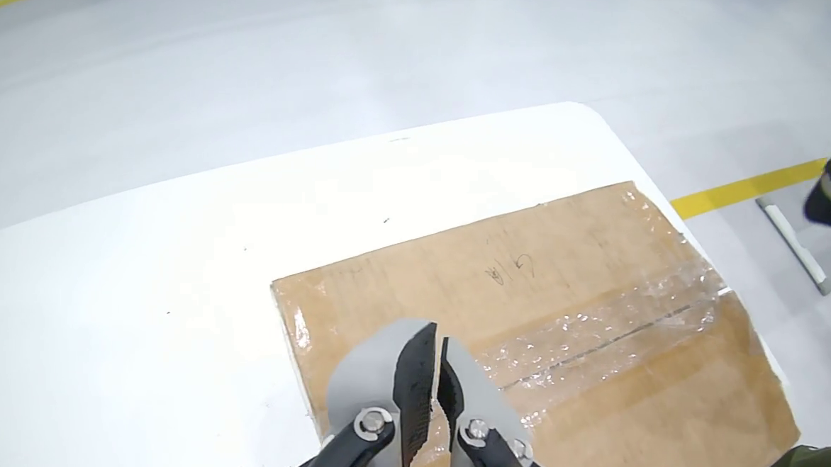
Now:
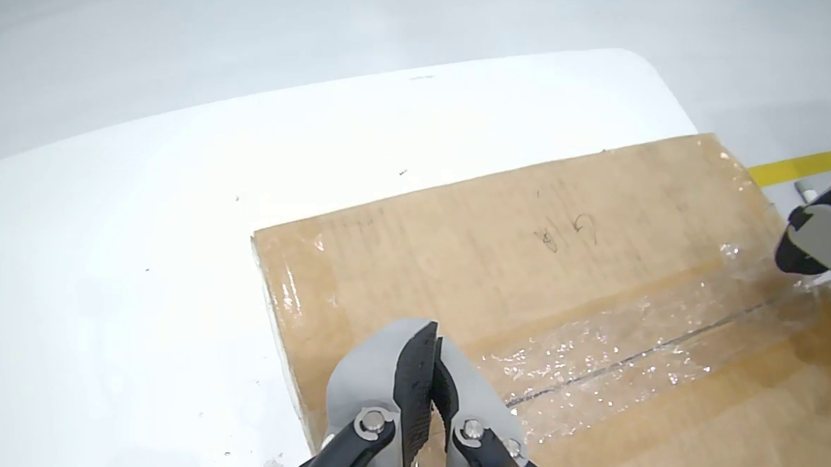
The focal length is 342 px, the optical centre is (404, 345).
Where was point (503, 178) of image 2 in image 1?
[459, 231]
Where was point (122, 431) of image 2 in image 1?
[148, 453]
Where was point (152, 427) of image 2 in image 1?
[175, 448]
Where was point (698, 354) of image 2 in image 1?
[618, 355]
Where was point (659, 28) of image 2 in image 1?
[616, 69]
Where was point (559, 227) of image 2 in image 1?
[505, 266]
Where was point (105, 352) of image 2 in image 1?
[132, 385]
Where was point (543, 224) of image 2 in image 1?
[492, 264]
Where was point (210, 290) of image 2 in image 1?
[223, 327]
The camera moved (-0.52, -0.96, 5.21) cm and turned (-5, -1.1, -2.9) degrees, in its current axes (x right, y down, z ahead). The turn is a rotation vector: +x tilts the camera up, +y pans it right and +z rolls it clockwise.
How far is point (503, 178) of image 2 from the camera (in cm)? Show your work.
Match in image 1: (459, 231)
Lens distortion: small
Corrected for the turn = (459, 231) rotated by (5, 1.1, 2.9) degrees = (474, 200)
Parallax in x = 474 - 503 = -29 px
Pixels from centre = 474 - 404 = 70 px
Depth = (focal length · move right - pixels from centre · move ahead) / parallax = (342 · (-0.52) - 70 · 5.21) / (-29) = (-177.84 - 364.7) / (-29) = -542.54 / (-29) = 18.7 cm
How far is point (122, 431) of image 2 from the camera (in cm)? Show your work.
Match in image 1: (148, 453)
Lens distortion: too large to triangulate
Estimated depth ≈ 27.9 cm
